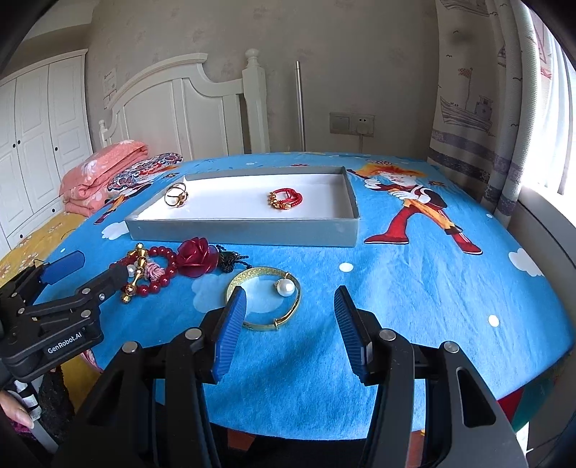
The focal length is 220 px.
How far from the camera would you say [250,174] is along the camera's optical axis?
0.362 meters

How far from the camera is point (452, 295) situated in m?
0.149

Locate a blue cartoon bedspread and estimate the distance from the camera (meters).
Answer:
(414, 288), 0.163 meters

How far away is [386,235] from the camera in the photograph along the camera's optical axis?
231 millimetres

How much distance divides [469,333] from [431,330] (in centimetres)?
3.6

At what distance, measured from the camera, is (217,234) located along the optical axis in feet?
0.744

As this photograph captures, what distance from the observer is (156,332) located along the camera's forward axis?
0.460 ft

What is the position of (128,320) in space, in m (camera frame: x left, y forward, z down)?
(0.142, 0.147, 0.073)

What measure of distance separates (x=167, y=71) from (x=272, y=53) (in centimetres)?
59.2

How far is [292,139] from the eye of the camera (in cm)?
88.4

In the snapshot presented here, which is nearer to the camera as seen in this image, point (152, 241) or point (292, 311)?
point (292, 311)

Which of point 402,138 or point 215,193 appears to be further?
point 402,138

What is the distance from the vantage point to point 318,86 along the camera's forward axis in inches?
28.53

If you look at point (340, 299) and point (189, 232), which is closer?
point (340, 299)

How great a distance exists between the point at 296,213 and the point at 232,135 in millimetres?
815

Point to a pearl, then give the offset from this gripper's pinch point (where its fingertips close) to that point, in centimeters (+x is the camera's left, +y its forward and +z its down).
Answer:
[286,287], offset (0.4, 3.7, 0.1)

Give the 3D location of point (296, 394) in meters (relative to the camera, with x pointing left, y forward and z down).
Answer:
(-0.004, 0.104, 0.089)

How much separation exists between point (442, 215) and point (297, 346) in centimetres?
27.0

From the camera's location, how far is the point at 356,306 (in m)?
0.154
